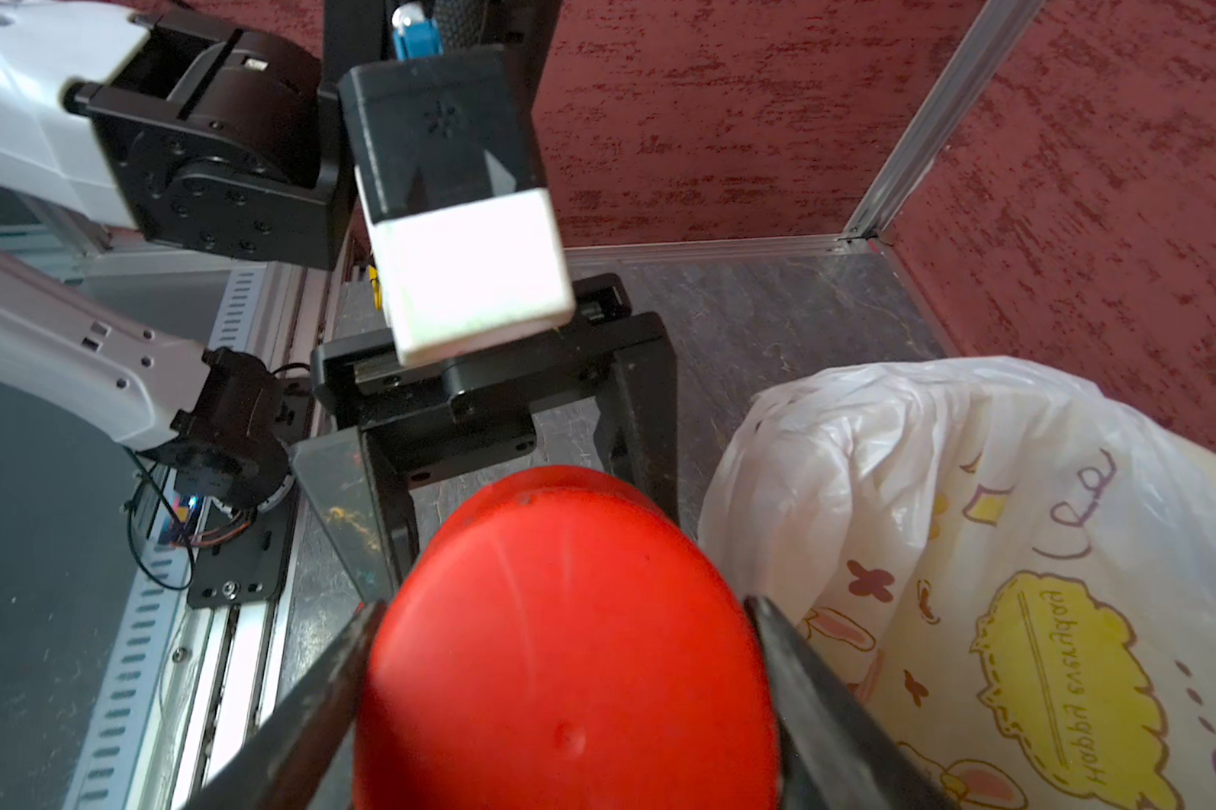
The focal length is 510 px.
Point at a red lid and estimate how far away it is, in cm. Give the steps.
Location: (568, 668)
Endpoints: (377, 638), (753, 636)
Size in the image = sqrt((753 - 377)^2 + (638 - 636)^2) = 376 px
Actual size ≈ 5.7 cm
Distance from the camera = focal length * actual size / size in the image = 510 * 5.7 / 376 = 7.7 cm
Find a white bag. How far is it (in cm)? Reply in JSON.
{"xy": [1021, 576], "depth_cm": 24.6}
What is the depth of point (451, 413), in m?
0.155
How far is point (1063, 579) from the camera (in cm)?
23.8
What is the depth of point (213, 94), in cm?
17.1
